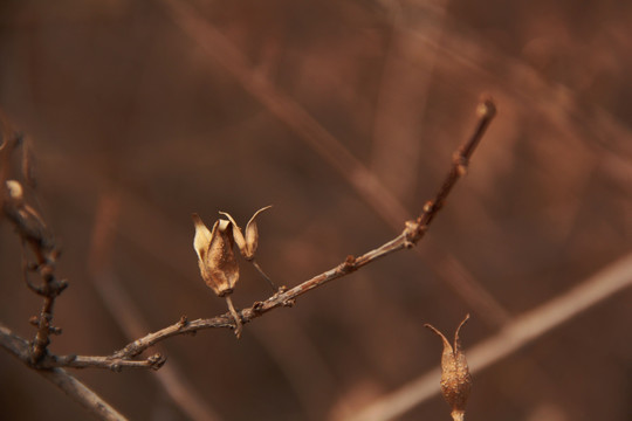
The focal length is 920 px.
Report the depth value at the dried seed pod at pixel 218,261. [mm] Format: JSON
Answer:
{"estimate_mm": 135}
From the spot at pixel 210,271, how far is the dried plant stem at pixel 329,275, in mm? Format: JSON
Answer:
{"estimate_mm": 18}
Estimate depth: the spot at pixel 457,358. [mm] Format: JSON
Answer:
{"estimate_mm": 134}
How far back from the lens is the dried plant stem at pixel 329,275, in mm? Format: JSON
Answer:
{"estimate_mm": 129}
